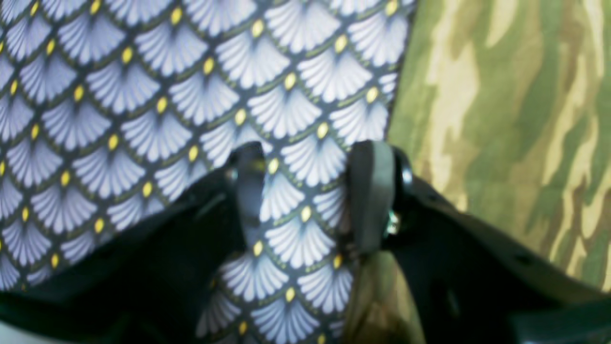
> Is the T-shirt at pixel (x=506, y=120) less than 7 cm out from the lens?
No
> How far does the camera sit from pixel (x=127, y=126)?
12.2 cm
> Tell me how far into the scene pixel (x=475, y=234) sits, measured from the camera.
6.3 cm
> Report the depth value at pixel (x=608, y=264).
12.0 cm
